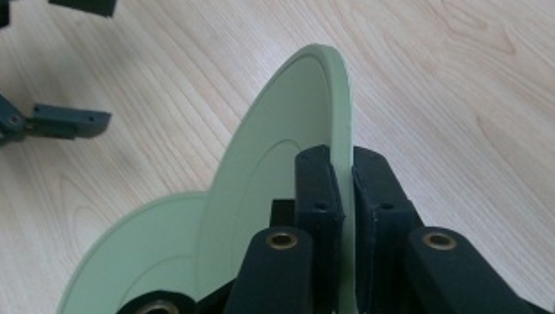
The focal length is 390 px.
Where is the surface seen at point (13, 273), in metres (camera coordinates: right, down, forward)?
(-0.170, 0.075, 0.261)

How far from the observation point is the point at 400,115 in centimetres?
23.9

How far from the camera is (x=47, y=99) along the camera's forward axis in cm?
30.7

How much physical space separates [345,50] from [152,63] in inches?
5.65

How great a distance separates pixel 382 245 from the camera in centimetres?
7.6

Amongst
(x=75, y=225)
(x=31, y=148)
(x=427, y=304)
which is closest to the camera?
(x=427, y=304)

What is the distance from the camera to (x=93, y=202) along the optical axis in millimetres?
266

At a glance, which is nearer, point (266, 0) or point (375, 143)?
point (375, 143)

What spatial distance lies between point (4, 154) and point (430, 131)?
0.301 metres

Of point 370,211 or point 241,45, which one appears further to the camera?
point 241,45

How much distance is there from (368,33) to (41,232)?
0.846ft

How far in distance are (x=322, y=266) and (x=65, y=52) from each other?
0.319 metres

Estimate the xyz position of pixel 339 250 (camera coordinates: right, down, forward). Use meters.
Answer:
(0.013, 0.019, 0.078)

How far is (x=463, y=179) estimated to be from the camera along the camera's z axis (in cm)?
21.8

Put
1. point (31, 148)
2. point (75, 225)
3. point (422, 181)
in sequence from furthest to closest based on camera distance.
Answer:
point (31, 148) → point (75, 225) → point (422, 181)

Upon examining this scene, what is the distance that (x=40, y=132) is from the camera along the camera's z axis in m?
0.224

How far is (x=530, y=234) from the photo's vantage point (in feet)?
0.657

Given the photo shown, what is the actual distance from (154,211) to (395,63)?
182 millimetres

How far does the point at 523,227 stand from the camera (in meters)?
0.202

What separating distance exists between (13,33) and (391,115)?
321 mm

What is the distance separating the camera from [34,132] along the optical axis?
0.223 m

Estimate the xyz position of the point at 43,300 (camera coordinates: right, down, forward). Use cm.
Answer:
(-14.4, 8.9, 25.0)

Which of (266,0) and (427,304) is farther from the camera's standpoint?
(266,0)
